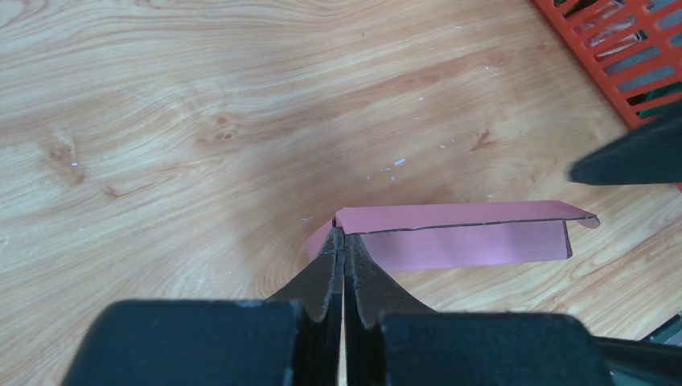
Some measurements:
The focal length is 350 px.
Operator: Measured from the camera, is point x=433, y=330 farther than point x=601, y=19?
Robot: no
Operator: Tell me how far into the scene point x=65, y=101 sits, measured from the camera. Round it. Answer in a sentence.
Robot: Point x=65, y=101 has a depth from the camera of 21 cm.
Operator: Point x=433, y=330 from point x=601, y=19, distance? Round it. Answer in a sentence.
Robot: As the crow flies, point x=433, y=330 to point x=601, y=19 is 34 cm.
Operator: Is point x=614, y=147 at less than 6 cm from the camera?
Robot: no
Operator: Quick one: depth of point x=27, y=344? Round it. Answer in a sentence.
Robot: The image puts point x=27, y=344 at a depth of 19 cm.
Operator: Tell me the distance from the viewpoint to point x=253, y=243. Round it. Answer in a sentence.
Robot: The camera sees point x=253, y=243 at a depth of 22 cm.
Operator: I'd like to know the distance between point x=253, y=243 and point x=614, y=147. Round it. Answer in a sentence.
Robot: Point x=253, y=243 and point x=614, y=147 are 19 cm apart.
Operator: How far into the scene is point x=366, y=177, counting from the camera? Round it. Answer in a sentence.
Robot: The distance from the camera to point x=366, y=177 is 25 cm.
